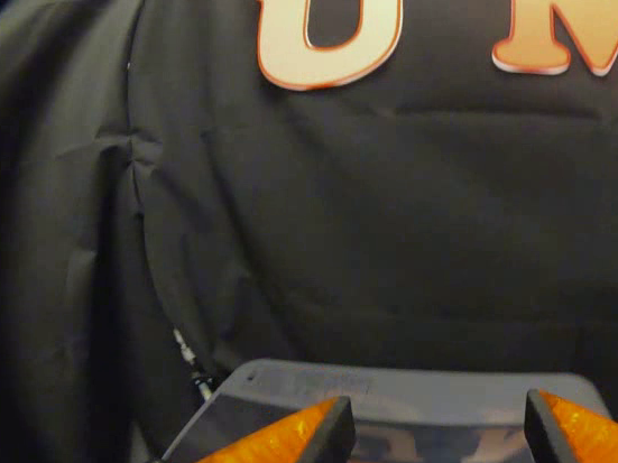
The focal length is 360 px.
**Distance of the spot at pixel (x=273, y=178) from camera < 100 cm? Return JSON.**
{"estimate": true}

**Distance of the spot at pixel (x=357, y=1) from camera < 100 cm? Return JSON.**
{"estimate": true}

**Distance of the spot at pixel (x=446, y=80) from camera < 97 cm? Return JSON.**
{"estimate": true}

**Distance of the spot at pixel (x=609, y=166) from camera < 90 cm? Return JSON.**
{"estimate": true}

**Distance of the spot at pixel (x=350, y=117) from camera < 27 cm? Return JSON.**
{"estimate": false}

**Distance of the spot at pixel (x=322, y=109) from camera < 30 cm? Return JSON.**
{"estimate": false}

